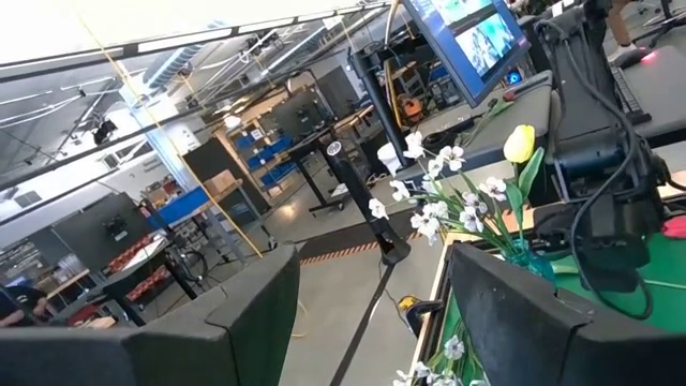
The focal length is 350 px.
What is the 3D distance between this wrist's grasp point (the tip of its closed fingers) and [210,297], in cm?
5.5

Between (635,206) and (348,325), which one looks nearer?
(635,206)

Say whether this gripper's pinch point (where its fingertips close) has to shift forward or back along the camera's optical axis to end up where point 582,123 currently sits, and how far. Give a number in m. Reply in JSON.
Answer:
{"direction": "forward", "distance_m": 0.294}

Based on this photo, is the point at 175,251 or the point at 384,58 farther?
the point at 175,251

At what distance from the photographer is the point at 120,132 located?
4725mm

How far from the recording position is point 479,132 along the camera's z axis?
1.053 meters

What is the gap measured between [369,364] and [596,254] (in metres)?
1.683

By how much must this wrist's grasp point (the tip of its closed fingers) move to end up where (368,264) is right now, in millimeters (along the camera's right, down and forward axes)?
(170, 532, 2709)

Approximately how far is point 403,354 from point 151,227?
7.920 ft

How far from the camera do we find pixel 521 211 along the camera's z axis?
472mm

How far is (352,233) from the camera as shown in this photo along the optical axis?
3501 millimetres

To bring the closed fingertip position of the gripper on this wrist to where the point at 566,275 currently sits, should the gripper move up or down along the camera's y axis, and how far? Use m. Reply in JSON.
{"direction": "down", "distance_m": 0.118}

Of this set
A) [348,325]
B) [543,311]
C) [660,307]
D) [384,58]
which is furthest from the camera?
[348,325]

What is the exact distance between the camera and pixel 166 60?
455.5 cm

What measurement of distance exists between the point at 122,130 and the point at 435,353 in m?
5.377

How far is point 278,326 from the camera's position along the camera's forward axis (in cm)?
8.2

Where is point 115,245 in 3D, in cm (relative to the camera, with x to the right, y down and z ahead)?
(-180.8, 38.2, 269.5)

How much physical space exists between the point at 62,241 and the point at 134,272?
1.665 ft

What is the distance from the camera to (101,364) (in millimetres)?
35

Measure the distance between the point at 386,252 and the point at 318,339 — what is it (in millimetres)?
826

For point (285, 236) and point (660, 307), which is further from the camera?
point (285, 236)

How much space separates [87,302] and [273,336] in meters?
3.341

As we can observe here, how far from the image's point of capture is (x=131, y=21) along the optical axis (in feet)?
11.308

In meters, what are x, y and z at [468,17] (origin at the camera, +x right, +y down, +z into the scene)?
(0.371, -0.539, 1.039)

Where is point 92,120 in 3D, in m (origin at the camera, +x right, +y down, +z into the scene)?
(-3.416, -1.020, 4.632)

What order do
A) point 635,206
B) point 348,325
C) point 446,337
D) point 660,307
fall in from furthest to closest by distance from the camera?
1. point 348,325
2. point 446,337
3. point 660,307
4. point 635,206

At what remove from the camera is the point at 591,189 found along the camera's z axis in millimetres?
407
